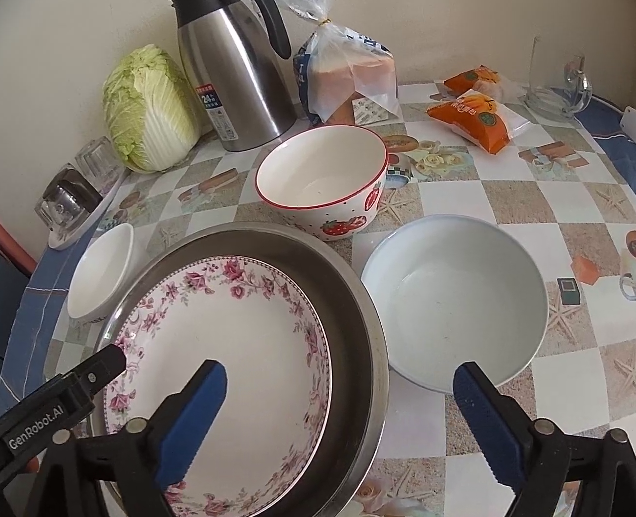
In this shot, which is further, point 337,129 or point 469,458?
point 337,129

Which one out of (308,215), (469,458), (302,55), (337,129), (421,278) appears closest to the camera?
(469,458)

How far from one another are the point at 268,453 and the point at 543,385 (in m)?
0.188

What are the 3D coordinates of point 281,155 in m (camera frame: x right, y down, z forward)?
(-0.035, -0.098, 0.272)

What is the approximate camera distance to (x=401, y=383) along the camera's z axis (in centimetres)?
18.2

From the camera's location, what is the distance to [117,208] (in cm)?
43.8

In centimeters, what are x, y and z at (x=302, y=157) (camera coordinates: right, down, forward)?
(-1.6, -10.0, 28.4)

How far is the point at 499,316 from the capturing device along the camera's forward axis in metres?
0.166

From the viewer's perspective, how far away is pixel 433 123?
33.9cm

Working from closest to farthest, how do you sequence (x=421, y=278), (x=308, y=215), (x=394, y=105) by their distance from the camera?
1. (x=421, y=278)
2. (x=308, y=215)
3. (x=394, y=105)

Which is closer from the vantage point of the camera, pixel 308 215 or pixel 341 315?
pixel 341 315

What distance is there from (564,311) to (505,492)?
0.142 metres

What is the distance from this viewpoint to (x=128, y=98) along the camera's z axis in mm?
314

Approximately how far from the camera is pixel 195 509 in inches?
4.60

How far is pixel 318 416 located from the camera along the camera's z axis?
13.7cm

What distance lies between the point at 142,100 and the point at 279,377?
40.1 cm

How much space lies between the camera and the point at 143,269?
22.9 centimetres

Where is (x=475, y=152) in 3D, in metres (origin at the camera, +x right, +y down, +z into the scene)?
(0.175, -0.123, 0.290)

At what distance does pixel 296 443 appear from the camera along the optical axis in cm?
14.3

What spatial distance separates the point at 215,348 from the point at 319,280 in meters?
0.095

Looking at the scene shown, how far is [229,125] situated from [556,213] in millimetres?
410

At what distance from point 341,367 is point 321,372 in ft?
0.041

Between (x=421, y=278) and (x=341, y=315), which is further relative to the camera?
(x=421, y=278)
